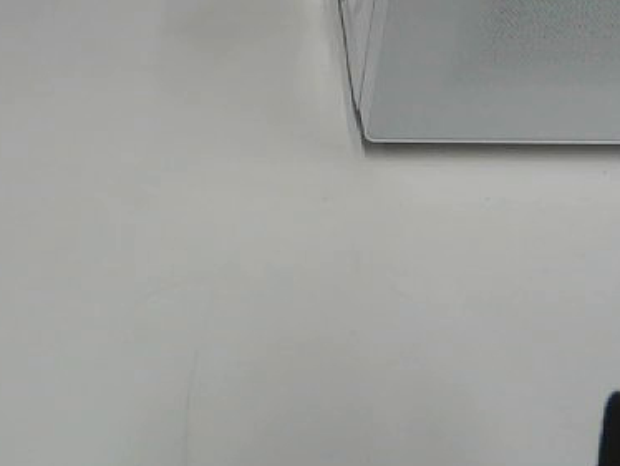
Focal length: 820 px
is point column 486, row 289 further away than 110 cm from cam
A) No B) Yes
A
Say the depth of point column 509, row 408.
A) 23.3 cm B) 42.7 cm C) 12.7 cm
B
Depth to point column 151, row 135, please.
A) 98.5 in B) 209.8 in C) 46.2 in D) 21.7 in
D
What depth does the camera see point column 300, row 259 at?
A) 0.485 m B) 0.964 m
A
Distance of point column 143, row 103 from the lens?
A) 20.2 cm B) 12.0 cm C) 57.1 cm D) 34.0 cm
C
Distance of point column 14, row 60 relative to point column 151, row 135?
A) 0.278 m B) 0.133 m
B
